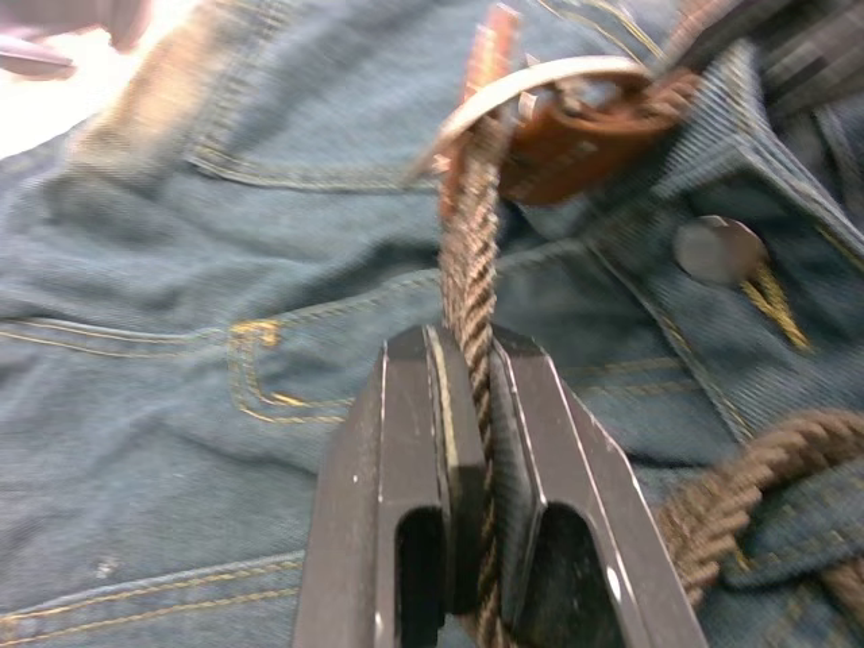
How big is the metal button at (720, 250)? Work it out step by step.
Actual size ≈ 1.5 cm
Endpoints: (720, 216), (720, 285)
Size in pixels = 285 - 216 = 69 px
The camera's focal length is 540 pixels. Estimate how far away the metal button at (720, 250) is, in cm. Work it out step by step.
Depth = focal length × actual size / size in pixels = 540 × 1.5 / 69 = 11.7 cm
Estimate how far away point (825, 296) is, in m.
0.105
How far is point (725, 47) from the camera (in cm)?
10.1
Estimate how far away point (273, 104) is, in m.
0.239
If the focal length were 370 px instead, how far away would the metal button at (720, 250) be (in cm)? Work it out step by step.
Depth = focal length × actual size / size in pixels = 370 × 1.5 / 69 = 8.0 cm
